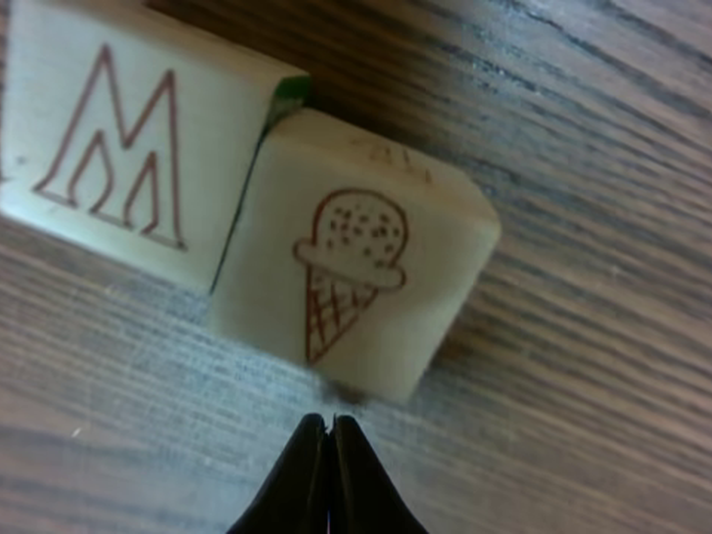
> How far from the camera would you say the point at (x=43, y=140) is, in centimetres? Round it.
Estimated at 5 cm.
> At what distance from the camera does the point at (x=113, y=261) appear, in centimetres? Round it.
Approximately 9 cm.
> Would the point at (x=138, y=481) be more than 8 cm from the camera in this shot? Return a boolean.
True
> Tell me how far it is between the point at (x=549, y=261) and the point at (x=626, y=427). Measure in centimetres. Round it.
It's about 4 cm.
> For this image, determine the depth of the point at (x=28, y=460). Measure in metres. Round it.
It's about 0.12 m away.
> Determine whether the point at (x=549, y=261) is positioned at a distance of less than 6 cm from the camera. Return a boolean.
False
